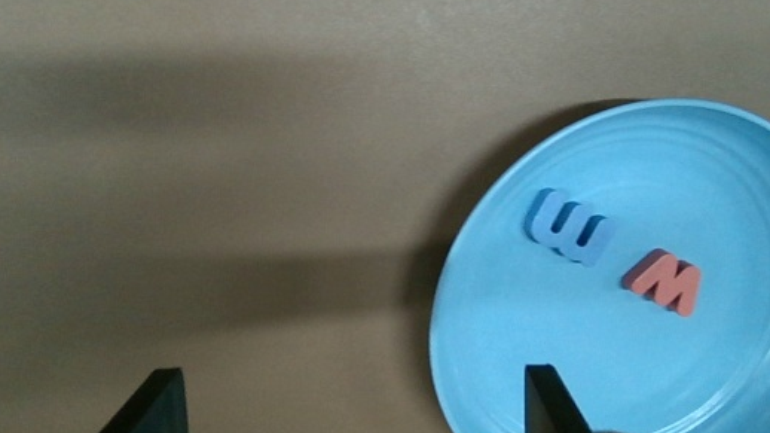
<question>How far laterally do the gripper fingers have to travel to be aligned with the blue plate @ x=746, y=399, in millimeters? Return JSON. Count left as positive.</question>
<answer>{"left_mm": -186}</answer>
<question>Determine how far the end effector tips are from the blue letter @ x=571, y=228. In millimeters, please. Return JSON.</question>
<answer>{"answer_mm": 130}</answer>
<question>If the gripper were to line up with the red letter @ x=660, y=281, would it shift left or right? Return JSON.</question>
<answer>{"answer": "right"}</answer>
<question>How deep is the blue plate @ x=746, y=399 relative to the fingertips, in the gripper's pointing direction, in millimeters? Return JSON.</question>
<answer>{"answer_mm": 108}</answer>
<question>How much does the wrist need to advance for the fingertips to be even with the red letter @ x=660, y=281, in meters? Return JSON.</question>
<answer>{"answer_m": 0.096}</answer>
